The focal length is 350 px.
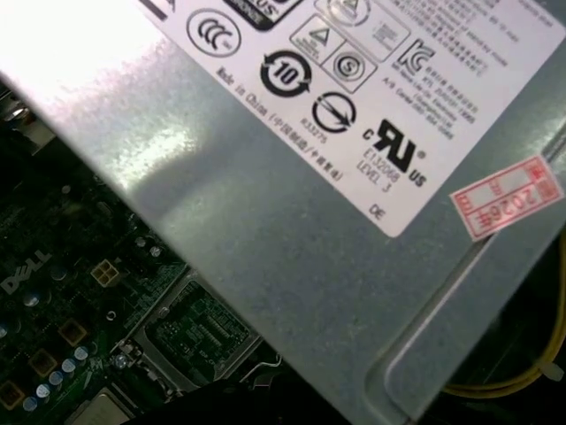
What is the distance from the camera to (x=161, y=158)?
1.71 inches

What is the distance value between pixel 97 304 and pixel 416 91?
17.6 centimetres

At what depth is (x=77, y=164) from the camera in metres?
0.18

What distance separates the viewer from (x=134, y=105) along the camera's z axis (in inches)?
1.74

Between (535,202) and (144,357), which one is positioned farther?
(144,357)

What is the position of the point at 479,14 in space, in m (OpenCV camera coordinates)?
(0.029, -0.029, 0.050)

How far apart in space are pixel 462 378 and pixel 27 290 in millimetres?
231

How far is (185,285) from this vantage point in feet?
0.58

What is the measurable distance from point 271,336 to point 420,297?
19 mm

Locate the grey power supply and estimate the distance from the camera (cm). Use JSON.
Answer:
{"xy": [265, 221], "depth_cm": 4.3}

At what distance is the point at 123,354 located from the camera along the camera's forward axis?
0.17 metres

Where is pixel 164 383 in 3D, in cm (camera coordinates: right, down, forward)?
(-5.6, 7.9, 16.5)

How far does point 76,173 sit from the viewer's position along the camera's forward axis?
182 mm

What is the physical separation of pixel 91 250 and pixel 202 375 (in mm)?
84

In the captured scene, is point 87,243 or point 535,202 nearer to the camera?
point 535,202

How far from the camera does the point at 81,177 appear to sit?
18.2 centimetres

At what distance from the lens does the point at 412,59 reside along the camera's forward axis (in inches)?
1.90
